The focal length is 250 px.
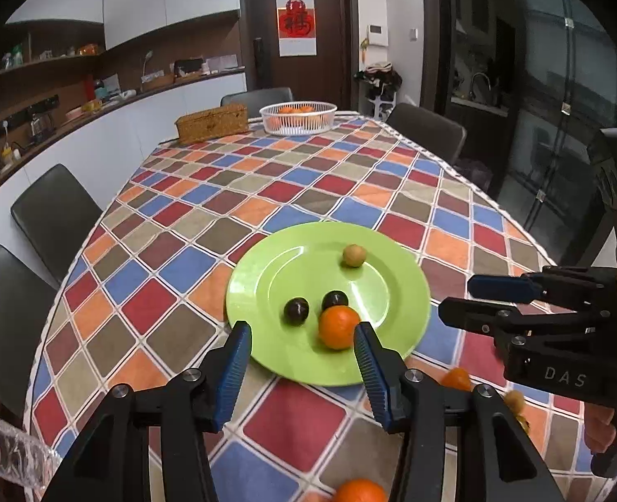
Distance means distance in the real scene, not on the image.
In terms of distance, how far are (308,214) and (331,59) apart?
224.5 centimetres

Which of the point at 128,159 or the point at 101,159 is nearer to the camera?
the point at 101,159

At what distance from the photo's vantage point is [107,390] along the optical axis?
17.9cm

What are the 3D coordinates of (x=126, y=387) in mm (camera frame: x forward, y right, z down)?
(63, -65, 48)

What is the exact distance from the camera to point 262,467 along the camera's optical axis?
0.15 meters

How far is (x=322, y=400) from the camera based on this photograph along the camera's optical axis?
0.19m

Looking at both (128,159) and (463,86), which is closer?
(128,159)

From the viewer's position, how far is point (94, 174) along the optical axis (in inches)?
36.72

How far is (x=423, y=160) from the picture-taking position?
59.3 cm

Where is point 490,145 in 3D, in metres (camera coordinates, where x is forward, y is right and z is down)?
(1.871, 1.787, -1.057)

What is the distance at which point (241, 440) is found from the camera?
0.16 metres

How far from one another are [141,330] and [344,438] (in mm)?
249

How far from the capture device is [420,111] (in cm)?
68.0

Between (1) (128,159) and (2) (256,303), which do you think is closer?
(2) (256,303)

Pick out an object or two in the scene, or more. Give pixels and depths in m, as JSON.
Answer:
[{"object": "orange", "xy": [339, 327], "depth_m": 0.207}, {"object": "woven box", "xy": [212, 124], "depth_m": 0.751}, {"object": "checked tablecloth", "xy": [314, 180], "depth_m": 0.490}, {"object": "green plate", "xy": [392, 279], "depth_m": 0.281}, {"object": "small tan fruit", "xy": [354, 255], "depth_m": 0.293}]

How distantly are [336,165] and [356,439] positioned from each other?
0.52 m

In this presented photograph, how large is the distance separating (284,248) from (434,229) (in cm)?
23.9

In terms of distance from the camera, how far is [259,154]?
2.030 ft
